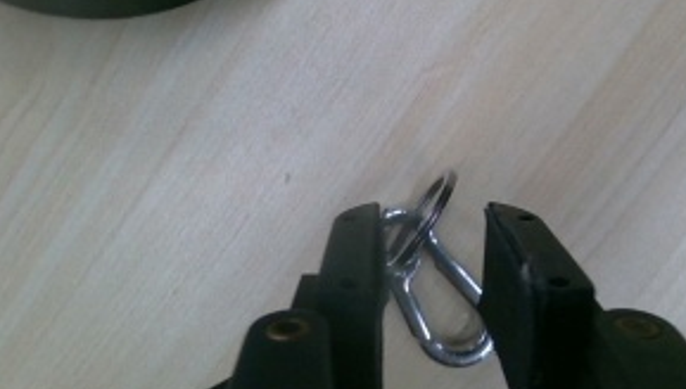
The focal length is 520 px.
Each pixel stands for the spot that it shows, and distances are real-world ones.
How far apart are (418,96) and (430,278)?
50mm

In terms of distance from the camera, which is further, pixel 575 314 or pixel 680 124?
pixel 680 124

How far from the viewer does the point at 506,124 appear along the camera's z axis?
138 mm

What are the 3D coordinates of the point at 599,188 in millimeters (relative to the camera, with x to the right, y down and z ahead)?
(71, -2, 137)

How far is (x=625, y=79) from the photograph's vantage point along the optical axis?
0.135 metres

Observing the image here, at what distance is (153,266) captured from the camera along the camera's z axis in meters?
0.145

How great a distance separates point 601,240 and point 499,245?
63 mm

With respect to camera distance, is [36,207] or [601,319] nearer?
[601,319]

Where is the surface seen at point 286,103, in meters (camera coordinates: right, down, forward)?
(-0.015, -0.025, 0.141)

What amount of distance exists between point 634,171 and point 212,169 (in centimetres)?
11.6

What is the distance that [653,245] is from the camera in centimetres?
13.7

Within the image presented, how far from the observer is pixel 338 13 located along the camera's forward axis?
13.9 cm

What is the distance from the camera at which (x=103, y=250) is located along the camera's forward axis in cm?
14.6

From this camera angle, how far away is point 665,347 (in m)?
0.063

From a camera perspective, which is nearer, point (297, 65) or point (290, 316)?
point (290, 316)

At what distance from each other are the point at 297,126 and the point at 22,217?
79 millimetres

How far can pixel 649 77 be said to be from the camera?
13.5 cm

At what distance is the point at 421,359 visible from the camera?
14.2 cm

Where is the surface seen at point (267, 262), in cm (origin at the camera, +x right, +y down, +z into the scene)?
(-2.1, 1.9, 14.3)

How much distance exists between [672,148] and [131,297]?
0.156 meters
